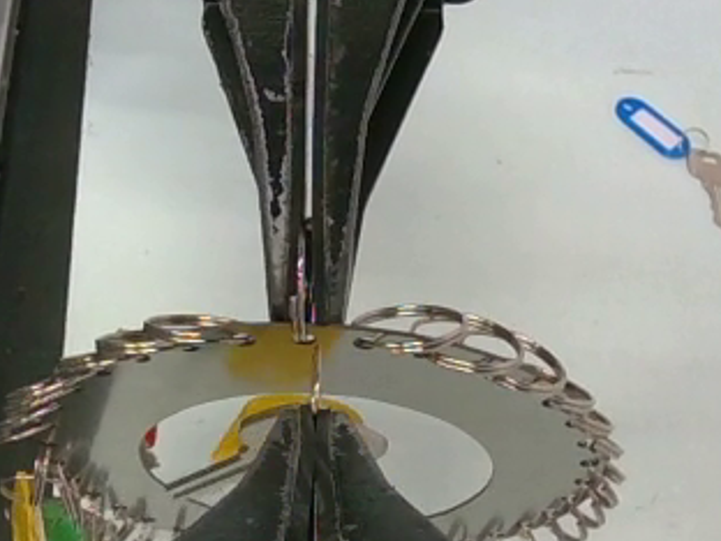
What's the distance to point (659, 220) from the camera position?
From the lens, point (659, 220) is about 48.6 centimeters away.
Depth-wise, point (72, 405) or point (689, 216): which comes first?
Of point (72, 405) and point (689, 216), the lower depth value goes to point (72, 405).
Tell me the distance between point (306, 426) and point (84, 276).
Point (306, 426) and point (84, 276) are 28.9 centimeters apart.
